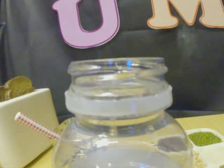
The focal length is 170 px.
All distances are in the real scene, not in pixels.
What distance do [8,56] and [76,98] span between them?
0.880 m

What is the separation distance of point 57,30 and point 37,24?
127 mm

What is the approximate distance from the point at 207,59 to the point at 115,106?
1.921 feet

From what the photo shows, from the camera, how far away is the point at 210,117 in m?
0.399

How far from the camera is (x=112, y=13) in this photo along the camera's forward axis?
0.604m

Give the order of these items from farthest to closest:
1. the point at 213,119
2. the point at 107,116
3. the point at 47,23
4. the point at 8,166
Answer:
1. the point at 47,23
2. the point at 213,119
3. the point at 8,166
4. the point at 107,116

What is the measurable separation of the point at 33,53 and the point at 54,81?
0.190 m

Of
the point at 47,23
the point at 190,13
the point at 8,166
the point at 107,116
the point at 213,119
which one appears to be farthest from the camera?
the point at 47,23

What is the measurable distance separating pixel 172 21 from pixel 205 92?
315 millimetres

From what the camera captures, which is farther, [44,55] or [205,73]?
[44,55]

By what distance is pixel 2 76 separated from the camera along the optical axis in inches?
29.59

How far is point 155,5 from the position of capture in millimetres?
555

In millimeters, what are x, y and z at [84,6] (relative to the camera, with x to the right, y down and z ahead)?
(-117, -370, 632)

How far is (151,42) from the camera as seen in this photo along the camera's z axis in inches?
22.85

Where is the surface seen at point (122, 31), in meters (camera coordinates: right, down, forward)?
(0.033, -0.223, 0.605)

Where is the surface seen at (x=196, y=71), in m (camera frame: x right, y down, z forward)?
(0.291, -0.061, 0.548)

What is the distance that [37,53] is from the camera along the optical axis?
71.5cm

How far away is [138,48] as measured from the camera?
0.597 meters

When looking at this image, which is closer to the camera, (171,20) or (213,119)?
(213,119)

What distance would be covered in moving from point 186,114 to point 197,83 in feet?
0.454

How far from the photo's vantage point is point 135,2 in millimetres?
574

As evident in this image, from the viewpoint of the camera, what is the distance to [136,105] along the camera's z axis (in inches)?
2.48

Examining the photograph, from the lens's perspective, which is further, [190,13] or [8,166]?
[190,13]
